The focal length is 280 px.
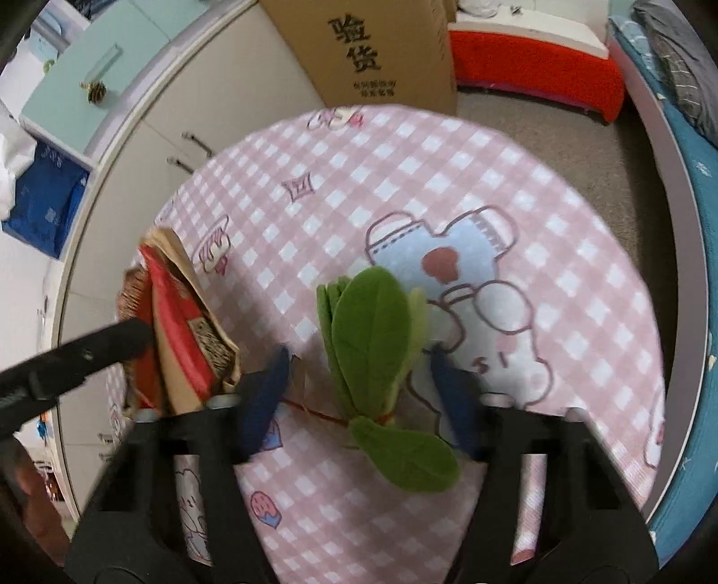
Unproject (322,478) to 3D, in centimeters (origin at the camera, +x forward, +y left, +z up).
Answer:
(13.3, 2.3, -12.1)

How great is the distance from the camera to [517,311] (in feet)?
0.412

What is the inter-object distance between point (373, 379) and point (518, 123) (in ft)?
4.073

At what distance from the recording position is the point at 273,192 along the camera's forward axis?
20.4 cm

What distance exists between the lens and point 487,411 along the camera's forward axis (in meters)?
0.069

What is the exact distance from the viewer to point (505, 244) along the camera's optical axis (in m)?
0.137

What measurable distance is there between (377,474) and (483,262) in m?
0.131

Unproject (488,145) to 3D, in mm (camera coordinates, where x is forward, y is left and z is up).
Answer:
(155, -85, 87)

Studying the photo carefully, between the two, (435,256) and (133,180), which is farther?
(133,180)

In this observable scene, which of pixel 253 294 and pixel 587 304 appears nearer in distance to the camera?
pixel 587 304

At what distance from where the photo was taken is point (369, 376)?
109 millimetres

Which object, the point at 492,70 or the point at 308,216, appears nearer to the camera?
the point at 308,216

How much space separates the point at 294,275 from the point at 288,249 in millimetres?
20

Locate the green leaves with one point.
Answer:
(373, 342)

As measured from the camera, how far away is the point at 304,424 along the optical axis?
14.7cm

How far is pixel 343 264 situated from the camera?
0.546 ft

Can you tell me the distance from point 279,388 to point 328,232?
108 millimetres

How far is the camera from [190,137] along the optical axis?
1.645ft
